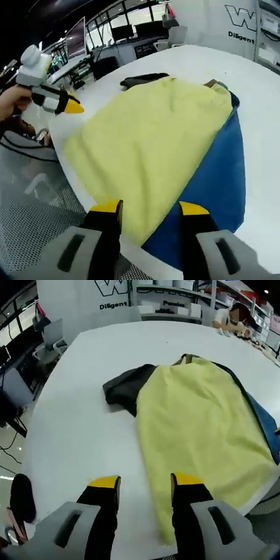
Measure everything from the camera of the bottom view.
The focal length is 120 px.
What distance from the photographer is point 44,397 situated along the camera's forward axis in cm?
28.6

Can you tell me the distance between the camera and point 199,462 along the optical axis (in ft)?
0.562

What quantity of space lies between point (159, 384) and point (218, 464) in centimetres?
19.5

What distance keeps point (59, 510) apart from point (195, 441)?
0.667ft

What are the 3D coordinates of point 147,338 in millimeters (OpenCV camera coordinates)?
(36, -380, 483)

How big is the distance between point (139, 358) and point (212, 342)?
48.9 centimetres

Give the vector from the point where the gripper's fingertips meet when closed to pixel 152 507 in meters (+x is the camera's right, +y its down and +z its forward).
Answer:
(0.019, 0.072, 0.017)

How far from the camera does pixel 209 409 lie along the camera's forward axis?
0.748 feet

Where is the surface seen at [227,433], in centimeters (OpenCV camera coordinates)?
(17.0, 2.7, 19.5)

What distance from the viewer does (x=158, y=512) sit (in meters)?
0.135

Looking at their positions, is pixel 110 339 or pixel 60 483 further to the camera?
pixel 110 339

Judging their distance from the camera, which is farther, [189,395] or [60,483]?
[189,395]

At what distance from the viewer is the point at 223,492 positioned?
13.7cm

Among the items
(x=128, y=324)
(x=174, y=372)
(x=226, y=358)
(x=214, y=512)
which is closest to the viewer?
(x=214, y=512)

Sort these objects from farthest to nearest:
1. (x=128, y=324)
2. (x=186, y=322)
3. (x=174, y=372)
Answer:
(x=186, y=322)
(x=128, y=324)
(x=174, y=372)

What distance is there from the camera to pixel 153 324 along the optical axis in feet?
2.250

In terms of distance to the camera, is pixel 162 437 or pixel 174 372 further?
pixel 174 372

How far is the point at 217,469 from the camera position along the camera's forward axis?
160 millimetres

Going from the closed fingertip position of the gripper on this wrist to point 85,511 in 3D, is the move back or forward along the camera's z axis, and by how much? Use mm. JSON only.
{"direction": "back", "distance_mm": 73}

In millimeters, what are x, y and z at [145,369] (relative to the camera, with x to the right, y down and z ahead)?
(13, -122, 279)

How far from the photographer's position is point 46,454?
189mm

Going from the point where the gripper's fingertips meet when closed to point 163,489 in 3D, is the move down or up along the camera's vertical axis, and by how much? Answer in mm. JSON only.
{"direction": "down", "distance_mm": 47}

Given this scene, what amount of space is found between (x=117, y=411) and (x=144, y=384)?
83 millimetres

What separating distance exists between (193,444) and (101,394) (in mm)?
218

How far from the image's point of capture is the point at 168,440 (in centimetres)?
19.6

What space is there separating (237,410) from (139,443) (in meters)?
0.238

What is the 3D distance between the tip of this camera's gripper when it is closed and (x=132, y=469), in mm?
58
